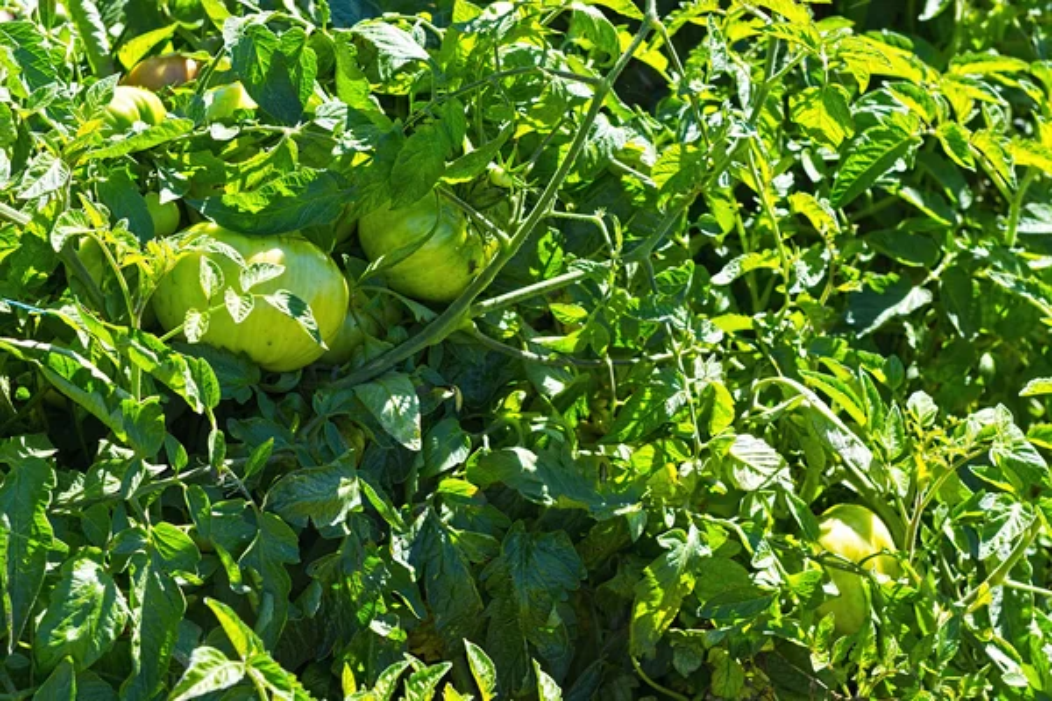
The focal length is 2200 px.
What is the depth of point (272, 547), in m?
0.966
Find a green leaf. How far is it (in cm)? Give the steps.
Location: (530, 601)
Edge pixels: (518, 689), (539, 533)
Size in the image = √((539 - 518)² + (689 - 533)²) = 157 px
True size ≈ 7.7 cm
Distance = focal length · true size / size in the image = 2200 · 7.7 / 157 = 107.9 cm
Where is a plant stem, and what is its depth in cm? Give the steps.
Location: (507, 251)
Edge pixels: (353, 384), (651, 2)
Size in the image = √((651 - 353)² + (384 - 2)²) = 484 px
True size ≈ 23.8 cm
Distance = focal length · true size / size in the image = 2200 · 23.8 / 484 = 108.2 cm
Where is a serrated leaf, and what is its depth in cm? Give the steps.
Location: (665, 587)
Edge pixels: (633, 654), (693, 526)
Size in the image = √((693 - 633)² + (654 - 526)²) = 141 px
True size ≈ 6.9 cm
Distance = focal length · true size / size in the image = 2200 · 6.9 / 141 = 107.7 cm
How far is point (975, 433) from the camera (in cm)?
111.7
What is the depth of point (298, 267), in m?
1.039
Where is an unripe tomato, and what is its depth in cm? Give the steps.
Location: (263, 318)
Edge pixels: (162, 279), (346, 312)
Size in the image = √((346 - 162)² + (312 - 279)²) = 187 px
True size ≈ 8.8 cm
Distance = focal length · true size / size in the image = 2200 · 8.8 / 187 = 103.5 cm
